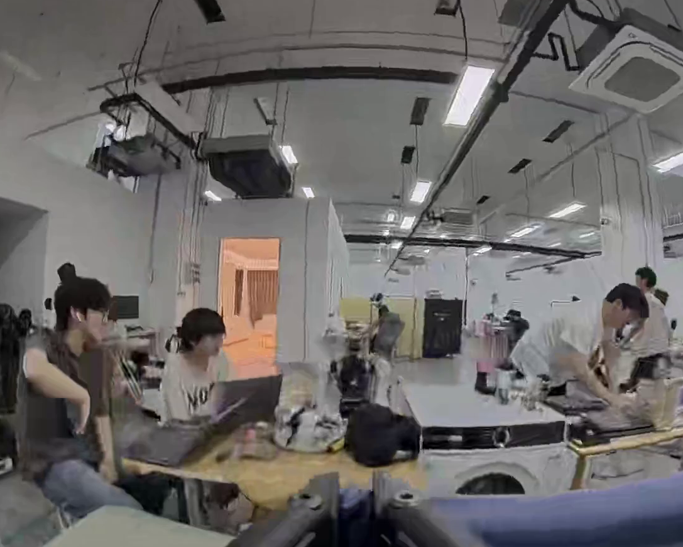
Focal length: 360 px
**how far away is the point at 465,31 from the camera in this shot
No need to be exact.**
4.3 m.

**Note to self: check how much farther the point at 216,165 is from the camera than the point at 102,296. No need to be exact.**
3.8 m.

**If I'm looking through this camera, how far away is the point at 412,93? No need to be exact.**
6.1 m.

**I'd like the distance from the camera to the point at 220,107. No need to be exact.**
5.7 m.

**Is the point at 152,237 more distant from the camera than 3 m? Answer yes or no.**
Yes.

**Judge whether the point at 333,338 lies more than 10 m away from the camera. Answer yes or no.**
No.

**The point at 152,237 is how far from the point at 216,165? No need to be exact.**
1.7 m.

